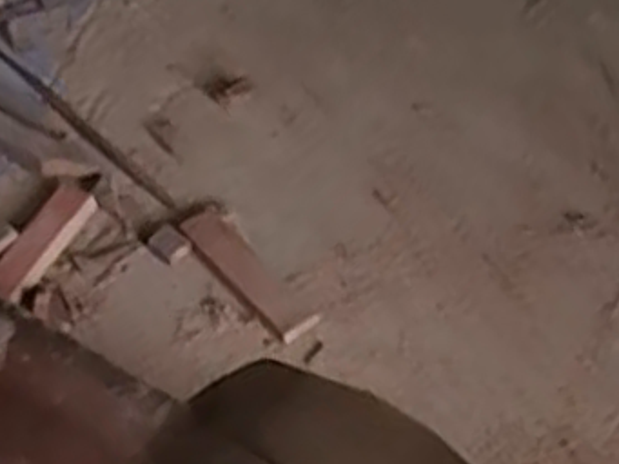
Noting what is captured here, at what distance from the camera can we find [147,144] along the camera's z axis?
1.068 m

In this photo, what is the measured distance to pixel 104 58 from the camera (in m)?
1.139

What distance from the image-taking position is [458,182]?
3.399ft

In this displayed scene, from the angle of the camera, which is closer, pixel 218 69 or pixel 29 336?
pixel 29 336

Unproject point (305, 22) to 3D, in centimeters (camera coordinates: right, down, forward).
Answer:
(-0.4, -21.6, 118.3)

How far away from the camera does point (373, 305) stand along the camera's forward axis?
3.090 feet

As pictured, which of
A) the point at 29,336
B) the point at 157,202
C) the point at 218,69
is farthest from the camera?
the point at 218,69

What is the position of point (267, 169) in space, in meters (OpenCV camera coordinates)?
(-0.039, -0.058, 1.049)

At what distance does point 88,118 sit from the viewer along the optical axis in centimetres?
109.5

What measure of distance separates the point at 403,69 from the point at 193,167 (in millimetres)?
241

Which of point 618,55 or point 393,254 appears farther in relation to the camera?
point 618,55

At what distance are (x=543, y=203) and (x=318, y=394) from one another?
0.660 m

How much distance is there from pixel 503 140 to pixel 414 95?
10.0 cm

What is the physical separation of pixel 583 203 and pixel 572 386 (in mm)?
197

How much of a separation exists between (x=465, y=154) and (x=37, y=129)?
1.320ft

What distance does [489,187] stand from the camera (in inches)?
40.59

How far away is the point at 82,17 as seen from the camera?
1169mm

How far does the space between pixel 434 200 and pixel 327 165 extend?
0.106 metres

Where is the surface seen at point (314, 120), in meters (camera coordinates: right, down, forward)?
(0.005, -0.107, 1.097)

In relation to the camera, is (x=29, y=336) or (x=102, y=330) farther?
(x=102, y=330)

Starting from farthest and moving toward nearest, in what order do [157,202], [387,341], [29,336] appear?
[157,202], [387,341], [29,336]

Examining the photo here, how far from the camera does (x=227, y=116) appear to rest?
1087mm

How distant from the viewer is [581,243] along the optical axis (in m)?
0.992
